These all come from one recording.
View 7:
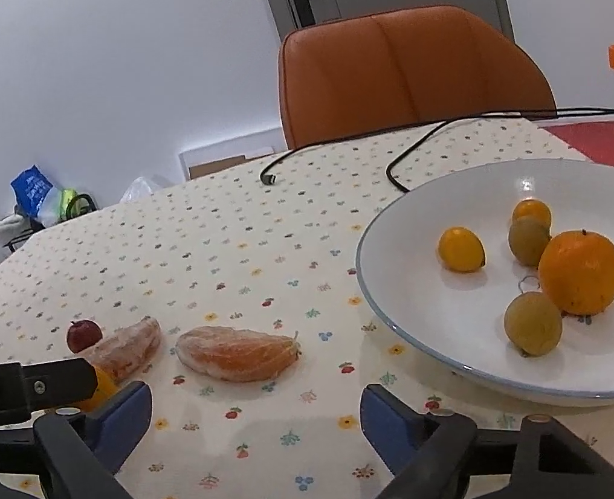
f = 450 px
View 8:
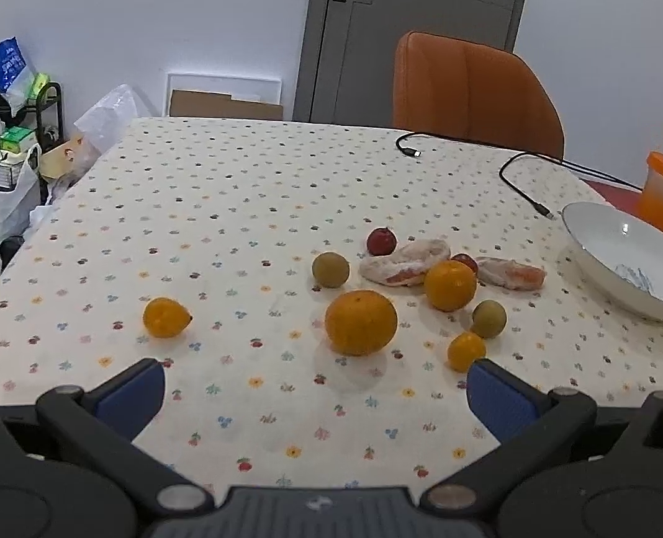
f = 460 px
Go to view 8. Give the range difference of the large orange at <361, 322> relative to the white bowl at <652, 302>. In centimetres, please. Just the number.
-6

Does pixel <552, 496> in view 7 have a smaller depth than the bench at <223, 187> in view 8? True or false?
True

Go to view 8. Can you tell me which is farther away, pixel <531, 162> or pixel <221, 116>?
pixel <221, 116>

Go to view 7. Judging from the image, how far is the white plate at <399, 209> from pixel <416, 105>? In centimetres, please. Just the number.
49

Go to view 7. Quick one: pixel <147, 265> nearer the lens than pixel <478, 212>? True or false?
False

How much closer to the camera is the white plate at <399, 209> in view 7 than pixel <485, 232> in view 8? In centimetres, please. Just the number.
19

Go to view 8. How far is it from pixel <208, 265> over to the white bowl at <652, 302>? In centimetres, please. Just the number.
37

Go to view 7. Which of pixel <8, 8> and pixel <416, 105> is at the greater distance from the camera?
pixel <8, 8>

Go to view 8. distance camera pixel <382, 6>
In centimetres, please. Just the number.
157

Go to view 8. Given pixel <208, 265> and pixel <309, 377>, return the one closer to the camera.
pixel <309, 377>

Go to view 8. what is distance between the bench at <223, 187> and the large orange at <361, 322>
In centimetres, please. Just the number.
24

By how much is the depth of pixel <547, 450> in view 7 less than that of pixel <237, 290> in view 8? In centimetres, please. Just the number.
24

